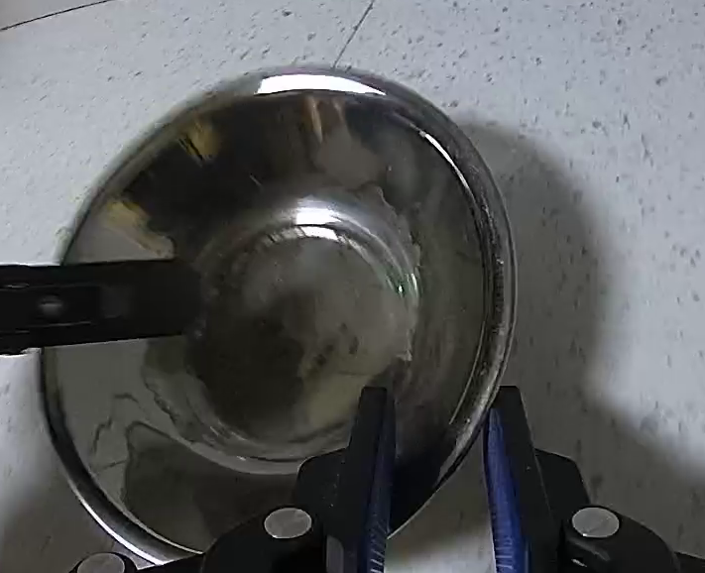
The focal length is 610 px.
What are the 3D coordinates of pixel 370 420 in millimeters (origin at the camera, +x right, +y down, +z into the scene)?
(3, 25, 110)

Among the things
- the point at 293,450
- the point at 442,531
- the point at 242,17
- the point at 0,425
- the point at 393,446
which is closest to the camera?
the point at 393,446

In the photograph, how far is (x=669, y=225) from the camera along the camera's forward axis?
0.145 metres

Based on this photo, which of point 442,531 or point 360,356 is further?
point 360,356

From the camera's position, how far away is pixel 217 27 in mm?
279

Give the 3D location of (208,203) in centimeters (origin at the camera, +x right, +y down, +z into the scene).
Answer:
(-4.4, -2.4, 18.0)

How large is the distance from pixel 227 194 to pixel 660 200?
124mm

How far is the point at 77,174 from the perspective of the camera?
0.895 ft

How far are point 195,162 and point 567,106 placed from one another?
0.377 feet

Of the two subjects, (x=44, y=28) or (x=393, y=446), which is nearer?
(x=393, y=446)

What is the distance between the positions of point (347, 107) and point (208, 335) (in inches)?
3.08

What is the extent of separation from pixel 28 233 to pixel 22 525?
0.468 ft

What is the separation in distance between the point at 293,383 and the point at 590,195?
9.7cm

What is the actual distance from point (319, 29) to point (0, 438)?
21.9 centimetres

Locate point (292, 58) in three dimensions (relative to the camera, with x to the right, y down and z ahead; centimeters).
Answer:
(-2.7, -9.4, 24.1)

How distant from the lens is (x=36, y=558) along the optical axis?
187 millimetres

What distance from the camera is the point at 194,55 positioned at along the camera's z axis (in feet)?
0.907

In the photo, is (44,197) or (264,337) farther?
(44,197)

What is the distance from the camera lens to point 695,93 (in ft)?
0.515

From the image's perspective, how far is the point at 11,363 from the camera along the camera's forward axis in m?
0.236

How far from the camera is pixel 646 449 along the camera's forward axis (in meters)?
0.125

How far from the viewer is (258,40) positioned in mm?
258

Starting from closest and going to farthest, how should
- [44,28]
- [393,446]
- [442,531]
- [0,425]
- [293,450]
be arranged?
[393,446], [442,531], [293,450], [0,425], [44,28]
